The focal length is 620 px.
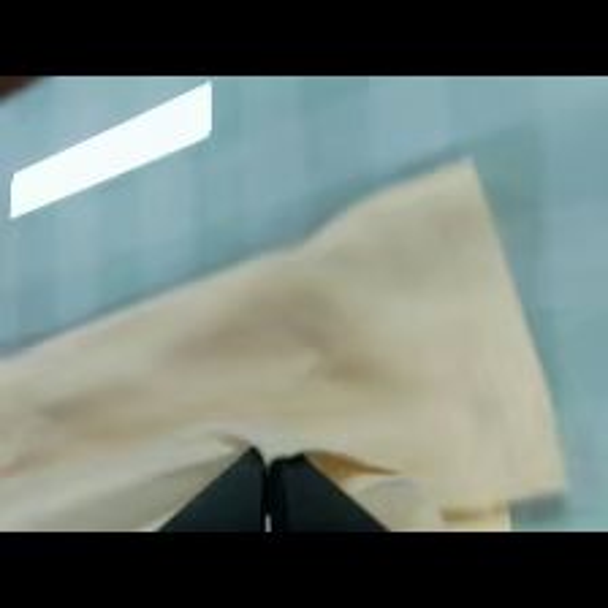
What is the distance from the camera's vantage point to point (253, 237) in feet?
1.190

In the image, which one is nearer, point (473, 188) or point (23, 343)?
point (473, 188)

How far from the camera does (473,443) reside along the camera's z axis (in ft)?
0.928

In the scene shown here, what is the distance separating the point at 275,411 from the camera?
1.102ft

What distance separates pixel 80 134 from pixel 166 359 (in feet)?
0.630

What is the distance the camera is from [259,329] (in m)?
0.348

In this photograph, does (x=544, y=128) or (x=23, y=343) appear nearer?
(x=544, y=128)

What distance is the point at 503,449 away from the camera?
27.6 centimetres

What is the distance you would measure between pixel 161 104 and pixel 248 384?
203 mm

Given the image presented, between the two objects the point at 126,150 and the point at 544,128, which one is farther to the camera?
the point at 126,150

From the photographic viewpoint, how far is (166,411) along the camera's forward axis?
372 mm

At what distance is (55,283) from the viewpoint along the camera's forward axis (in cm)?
44.1

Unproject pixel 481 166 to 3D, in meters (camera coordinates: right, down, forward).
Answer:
(0.105, -0.083, 0.301)

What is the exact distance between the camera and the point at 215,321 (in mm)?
362

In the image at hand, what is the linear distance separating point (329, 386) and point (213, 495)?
17.8cm

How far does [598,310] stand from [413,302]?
0.080 metres

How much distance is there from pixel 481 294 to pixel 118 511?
24.5 cm

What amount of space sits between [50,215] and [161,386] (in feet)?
0.566

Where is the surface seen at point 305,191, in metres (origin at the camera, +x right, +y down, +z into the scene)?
(0.023, -0.083, 0.350)

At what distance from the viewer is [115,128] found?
0.436m

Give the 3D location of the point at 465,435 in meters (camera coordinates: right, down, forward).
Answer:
(0.092, 0.045, 0.285)
